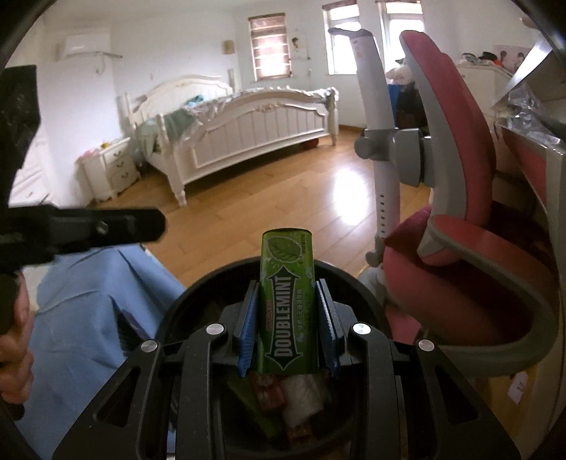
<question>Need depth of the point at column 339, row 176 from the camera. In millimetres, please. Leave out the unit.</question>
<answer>1642</answer>
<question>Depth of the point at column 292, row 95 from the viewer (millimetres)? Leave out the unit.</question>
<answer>1717</answer>
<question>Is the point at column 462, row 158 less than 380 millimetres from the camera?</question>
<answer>yep</answer>
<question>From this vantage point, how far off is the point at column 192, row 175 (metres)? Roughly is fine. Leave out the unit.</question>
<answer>1.45</answer>
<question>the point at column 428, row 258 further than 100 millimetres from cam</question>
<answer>yep</answer>
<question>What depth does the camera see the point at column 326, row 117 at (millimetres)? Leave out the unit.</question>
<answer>2167</answer>
